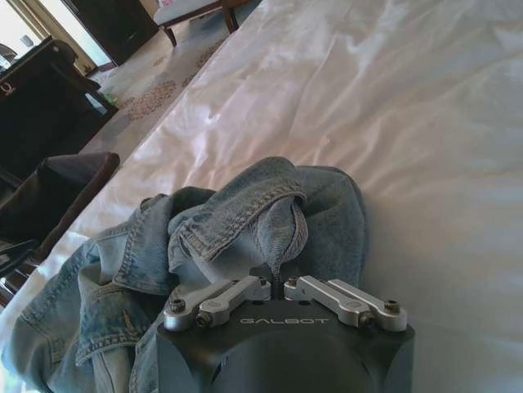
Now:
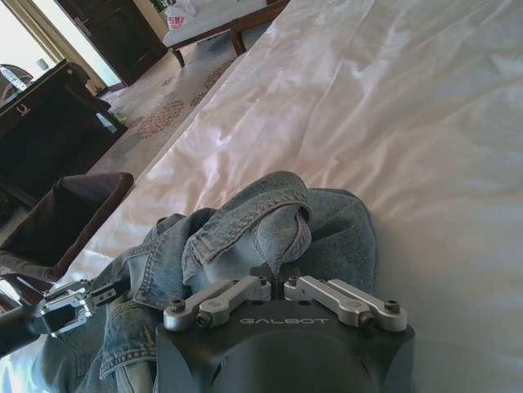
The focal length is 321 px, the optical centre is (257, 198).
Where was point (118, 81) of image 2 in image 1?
[108, 60]
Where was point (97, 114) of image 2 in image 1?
[86, 94]
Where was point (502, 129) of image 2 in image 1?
[502, 105]
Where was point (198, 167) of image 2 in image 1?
[186, 146]
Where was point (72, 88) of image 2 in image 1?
[59, 66]
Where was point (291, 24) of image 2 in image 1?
out of view
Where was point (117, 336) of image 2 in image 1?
[94, 322]
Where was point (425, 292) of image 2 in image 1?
[417, 275]
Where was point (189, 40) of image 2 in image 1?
[181, 17]
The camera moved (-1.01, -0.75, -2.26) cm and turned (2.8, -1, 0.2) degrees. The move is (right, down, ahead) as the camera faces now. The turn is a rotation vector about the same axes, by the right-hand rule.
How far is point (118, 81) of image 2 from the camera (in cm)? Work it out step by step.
Match in image 1: (108, 60)
Lens distortion: small
With the camera's turn undone = (108, 60) rotated by (-2.8, 1, -0.2) degrees = (117, 80)
Shift in x = 117 - 118 = -1 px, too small to triangulate
Depth by eye ≈ 472.9 cm
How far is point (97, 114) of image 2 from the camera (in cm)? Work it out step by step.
Match in image 1: (86, 94)
Lens distortion: small
With the camera's turn undone = (86, 94) rotated by (-2.8, 1, -0.2) degrees = (95, 112)
Shift in x = 95 - 97 = -2 px, too small to triangulate
Depth by eye ≈ 338.8 cm
